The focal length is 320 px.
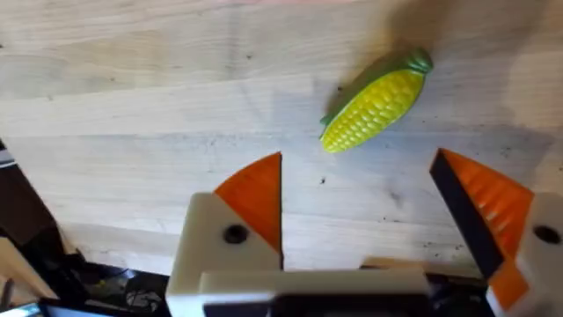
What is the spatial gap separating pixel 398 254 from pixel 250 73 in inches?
7.64

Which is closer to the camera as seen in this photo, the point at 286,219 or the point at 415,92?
the point at 415,92

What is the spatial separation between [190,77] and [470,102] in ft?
0.668

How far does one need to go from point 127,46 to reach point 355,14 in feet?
0.613

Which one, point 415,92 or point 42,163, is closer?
point 415,92

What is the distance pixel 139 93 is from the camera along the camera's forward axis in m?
0.284

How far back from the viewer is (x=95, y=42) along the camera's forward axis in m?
0.276

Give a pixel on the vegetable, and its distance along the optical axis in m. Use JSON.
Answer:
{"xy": [374, 111], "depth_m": 0.196}

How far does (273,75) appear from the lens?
237mm

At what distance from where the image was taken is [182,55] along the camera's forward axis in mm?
253

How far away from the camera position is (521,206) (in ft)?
0.413

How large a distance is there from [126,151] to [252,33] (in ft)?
0.597

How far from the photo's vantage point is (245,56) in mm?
237

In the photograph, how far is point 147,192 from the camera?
0.339 metres

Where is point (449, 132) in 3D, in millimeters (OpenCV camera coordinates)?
(114, -20, 215)

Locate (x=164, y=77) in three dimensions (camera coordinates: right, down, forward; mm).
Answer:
(-96, -71, 268)

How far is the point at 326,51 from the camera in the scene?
21.7 centimetres
